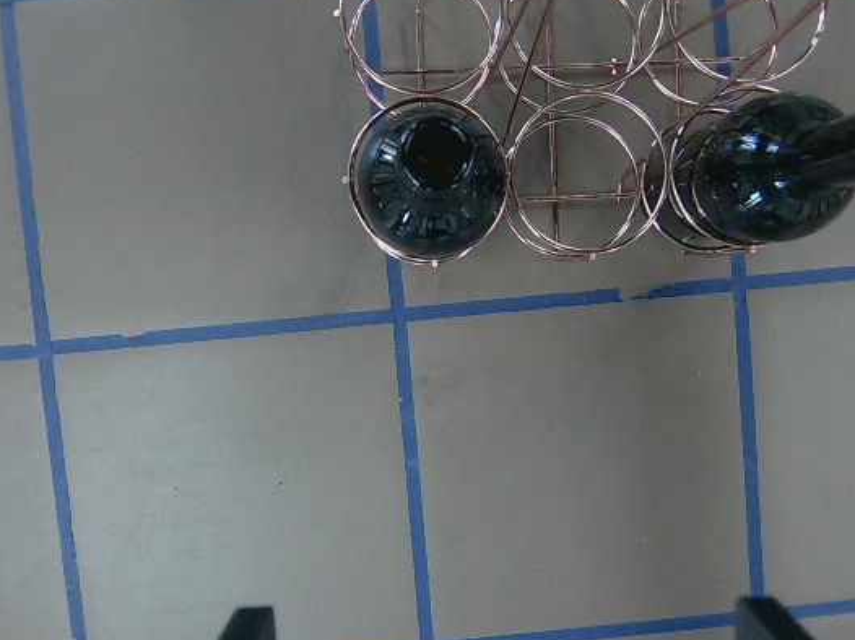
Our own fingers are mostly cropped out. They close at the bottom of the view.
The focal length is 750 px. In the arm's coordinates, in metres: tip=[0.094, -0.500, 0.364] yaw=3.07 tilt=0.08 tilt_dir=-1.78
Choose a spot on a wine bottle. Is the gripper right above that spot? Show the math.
Wine bottle: at (774, 169)
Going straight down, the gripper lands at: (458, 418)
Error right in the picture ≈ 0.142 m
Error up in the picture ≈ 0.132 m
Picture right, in the arm's axes = (cos(yaw), sin(yaw)) = (cos(3.07), sin(3.07)) = (-0.997, 0.072)
Picture up, in the arm's axes = (-sin(yaw), cos(yaw)) = (-0.072, -0.997)
Move = error right × picture right + error up × picture up = 0.142 × (-0.997, 0.072) + 0.132 × (-0.072, -0.997) = (-0.151, -0.121) m
New position = tip + move = (0.094, -0.500) + (-0.151, -0.121) = (-0.057, -0.621) m
Distance to move = √((-0.151)² + (-0.121)²) = 0.193 m
Lined up (within 0.02 m)? 0.193 ≥ 0.02, so no
